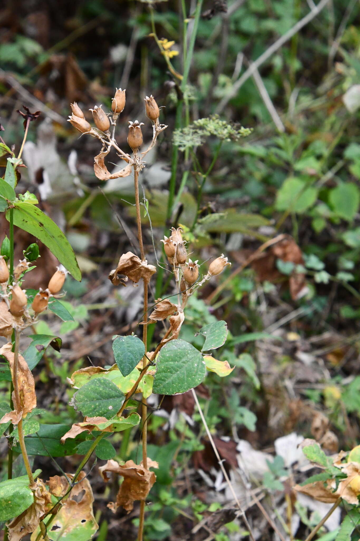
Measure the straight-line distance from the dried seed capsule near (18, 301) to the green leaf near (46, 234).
6.3 cm or so.

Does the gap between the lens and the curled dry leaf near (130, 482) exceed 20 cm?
Yes.

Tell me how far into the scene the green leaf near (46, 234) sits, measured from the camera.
The depth is 31.7 cm.

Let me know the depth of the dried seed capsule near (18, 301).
26.3 cm or so.

